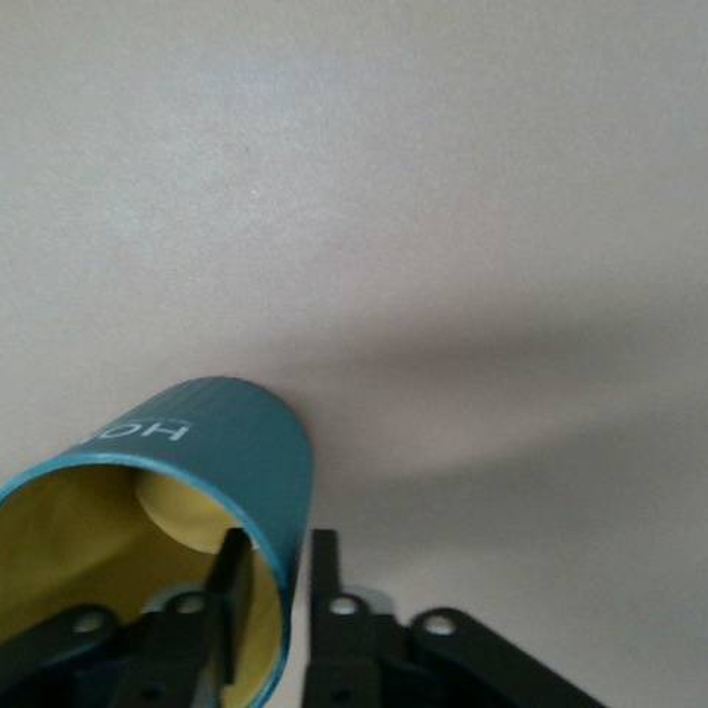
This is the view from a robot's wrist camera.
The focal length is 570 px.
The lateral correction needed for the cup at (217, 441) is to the left.
